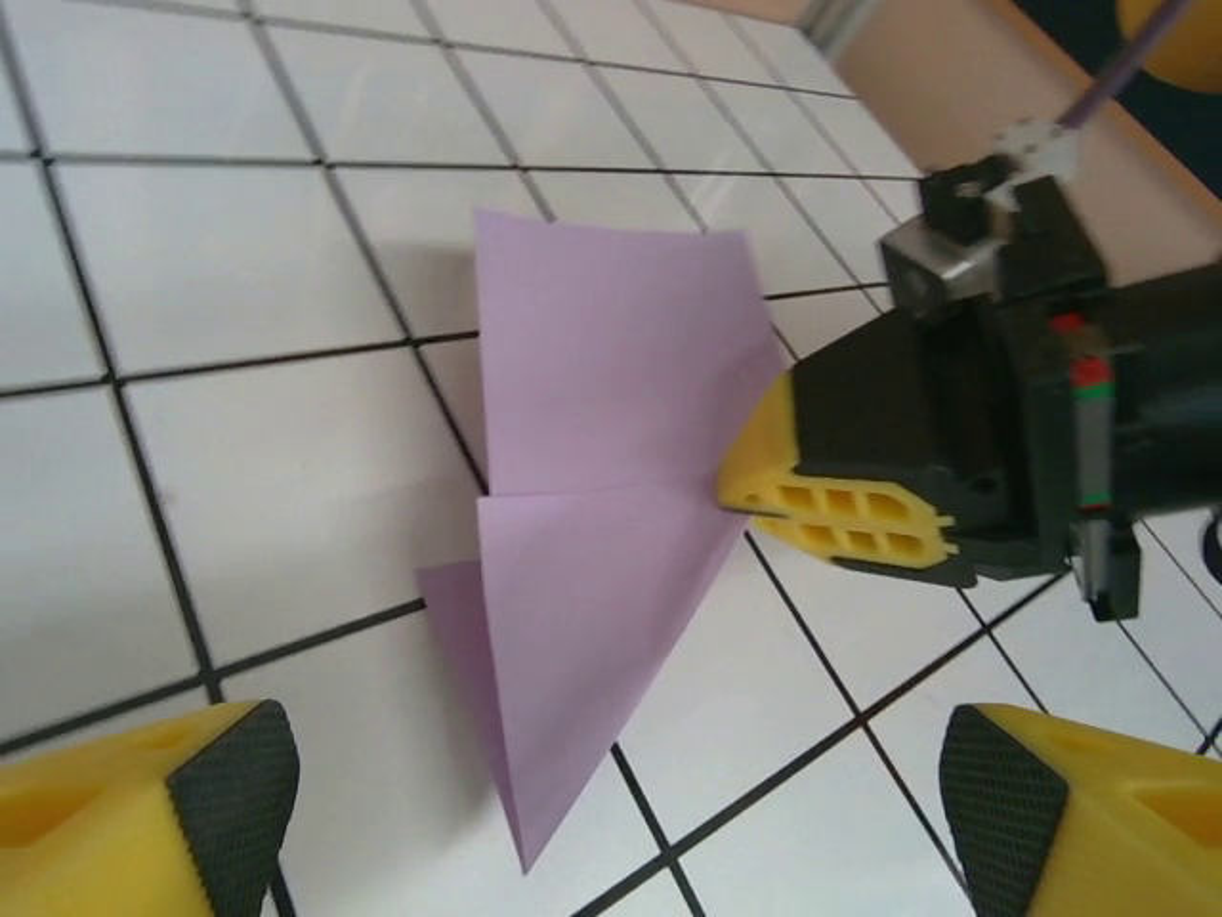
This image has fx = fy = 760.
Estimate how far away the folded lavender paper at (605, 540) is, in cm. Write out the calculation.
Actual size: about 7.7 cm
Edge pixels: (480, 541), (738, 539)
Size in pixels = sqrt((738 - 480)^2 + (541 - 539)^2) = 258 px
Depth = focal length * actual size / size in pixels = 760 * 7.7 / 258 = 22.7 cm
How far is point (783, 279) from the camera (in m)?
0.434
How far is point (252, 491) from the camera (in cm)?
23.1
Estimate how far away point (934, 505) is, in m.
0.177
